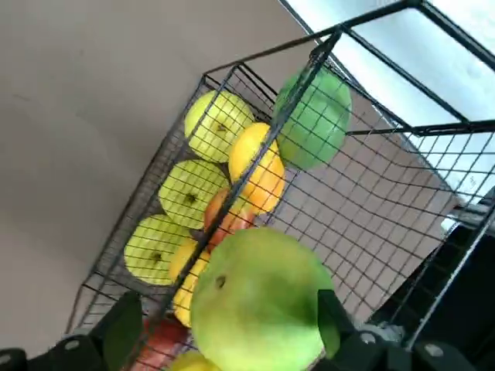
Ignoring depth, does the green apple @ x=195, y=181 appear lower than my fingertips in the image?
no
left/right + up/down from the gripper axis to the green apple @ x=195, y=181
7.3 centimeters to the left, 2.8 centimeters up
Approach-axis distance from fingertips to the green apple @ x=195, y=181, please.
30.2 centimeters
